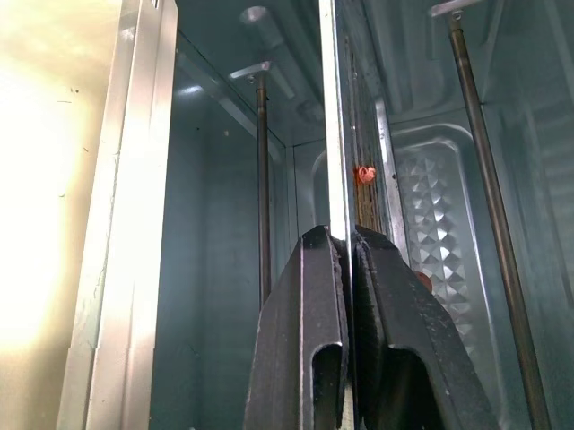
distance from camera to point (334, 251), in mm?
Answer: 77 millimetres
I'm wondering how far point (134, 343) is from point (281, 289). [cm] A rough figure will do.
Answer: 6 centimetres
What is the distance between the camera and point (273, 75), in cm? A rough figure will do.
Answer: 21 centimetres
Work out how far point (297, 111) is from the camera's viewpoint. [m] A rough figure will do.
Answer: 0.24 metres
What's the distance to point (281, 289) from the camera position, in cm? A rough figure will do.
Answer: 7 centimetres
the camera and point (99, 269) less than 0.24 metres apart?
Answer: yes
